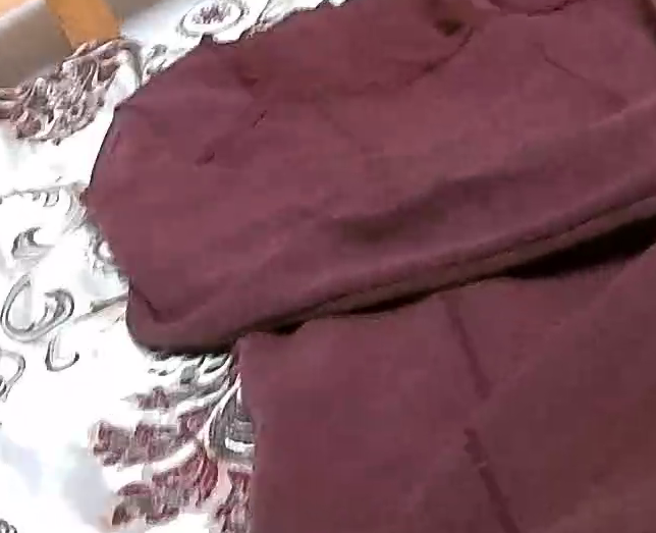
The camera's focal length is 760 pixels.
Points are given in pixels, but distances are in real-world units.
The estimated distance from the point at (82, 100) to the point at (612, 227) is 0.485 m.
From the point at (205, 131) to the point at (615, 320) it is 0.312 m.
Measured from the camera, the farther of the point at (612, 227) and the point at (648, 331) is the point at (612, 227).
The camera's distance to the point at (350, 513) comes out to 0.201 m.
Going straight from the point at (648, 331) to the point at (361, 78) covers 0.304 m.
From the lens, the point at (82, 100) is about 0.607 m away.
